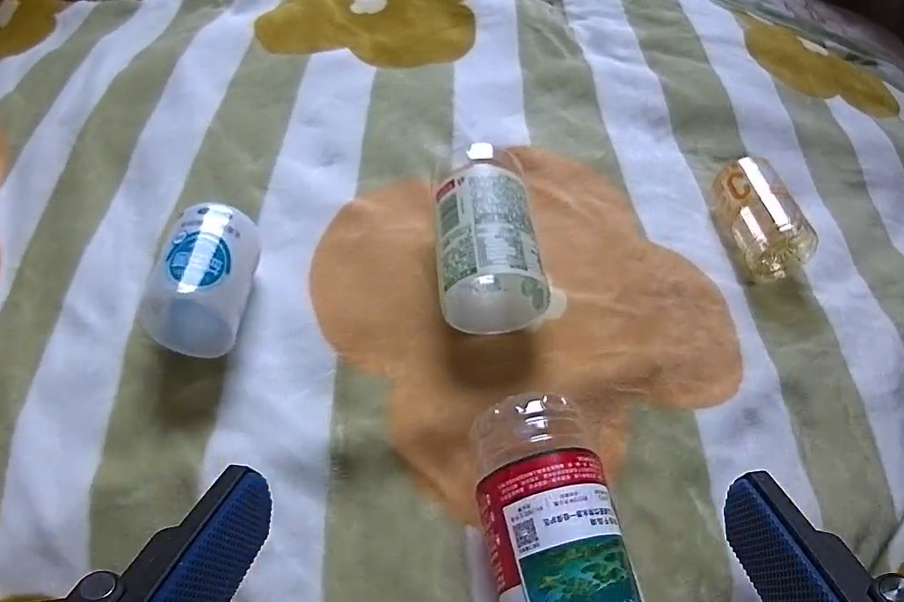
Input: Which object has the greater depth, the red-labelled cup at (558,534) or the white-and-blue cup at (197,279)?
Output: the white-and-blue cup
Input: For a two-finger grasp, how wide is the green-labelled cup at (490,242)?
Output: 5.8 centimeters
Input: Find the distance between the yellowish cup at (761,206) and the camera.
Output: 35.5 centimeters
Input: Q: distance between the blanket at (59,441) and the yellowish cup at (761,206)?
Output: 48.4 centimeters
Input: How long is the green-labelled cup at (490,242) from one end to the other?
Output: 10.5 centimeters
